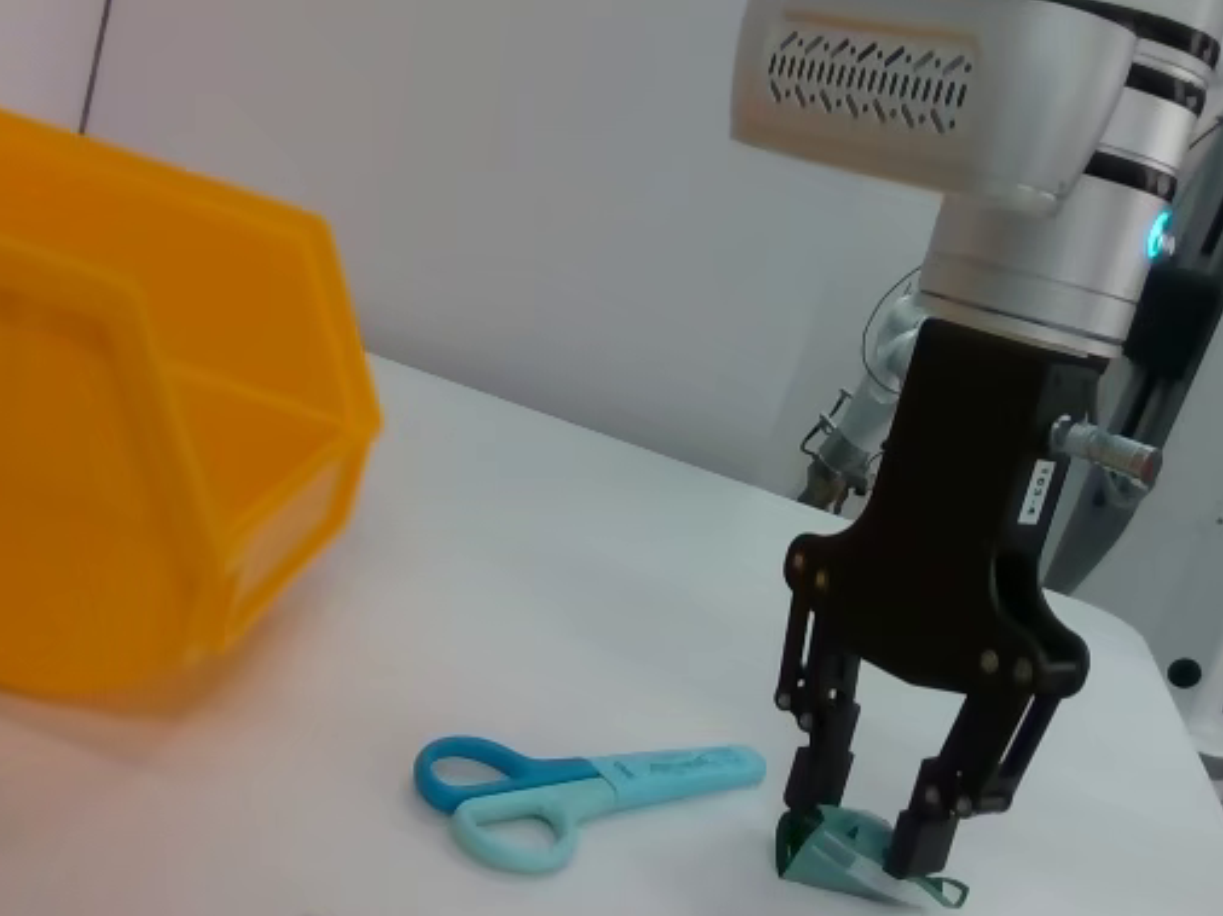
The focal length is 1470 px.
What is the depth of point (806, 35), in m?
0.335
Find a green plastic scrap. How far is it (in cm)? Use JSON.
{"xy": [830, 847], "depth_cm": 41.6}
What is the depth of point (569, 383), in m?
0.805
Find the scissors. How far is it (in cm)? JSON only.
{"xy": [574, 791], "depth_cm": 41.1}
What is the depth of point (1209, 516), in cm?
193.7
